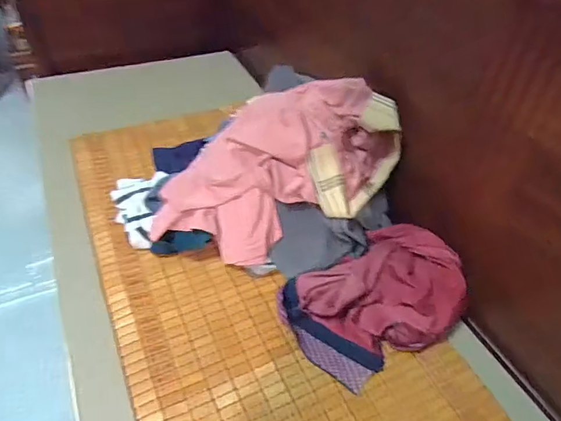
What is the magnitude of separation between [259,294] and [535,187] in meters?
0.43

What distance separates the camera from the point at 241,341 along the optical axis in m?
0.67

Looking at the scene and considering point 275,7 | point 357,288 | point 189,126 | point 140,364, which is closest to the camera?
point 140,364

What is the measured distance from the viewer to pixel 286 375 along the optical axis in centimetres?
63.6

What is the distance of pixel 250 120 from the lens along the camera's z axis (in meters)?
0.76

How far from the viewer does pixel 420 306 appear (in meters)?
0.67

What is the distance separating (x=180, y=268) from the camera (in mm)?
762

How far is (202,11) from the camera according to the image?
1.34 m

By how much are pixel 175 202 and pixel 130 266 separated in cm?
13.3

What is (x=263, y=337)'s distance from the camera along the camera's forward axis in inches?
26.66

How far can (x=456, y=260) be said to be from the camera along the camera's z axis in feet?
2.27

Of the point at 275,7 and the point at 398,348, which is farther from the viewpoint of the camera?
the point at 275,7

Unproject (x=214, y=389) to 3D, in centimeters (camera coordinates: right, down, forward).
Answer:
(-9.2, 25.0, 60.9)

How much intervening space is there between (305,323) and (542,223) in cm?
35.8

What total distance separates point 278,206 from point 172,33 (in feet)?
2.96

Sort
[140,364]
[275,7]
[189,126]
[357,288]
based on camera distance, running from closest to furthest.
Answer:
1. [140,364]
2. [357,288]
3. [275,7]
4. [189,126]

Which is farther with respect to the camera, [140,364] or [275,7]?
[275,7]

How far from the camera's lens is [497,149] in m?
0.58

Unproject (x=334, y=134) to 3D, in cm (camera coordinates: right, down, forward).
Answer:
(9.1, -12.8, 73.2)

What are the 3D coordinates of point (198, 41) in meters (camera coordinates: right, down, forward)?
(-0.260, -0.536, 1.385)

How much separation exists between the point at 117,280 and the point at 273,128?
0.37 metres

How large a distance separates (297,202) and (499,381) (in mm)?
419

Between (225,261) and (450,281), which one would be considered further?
(225,261)
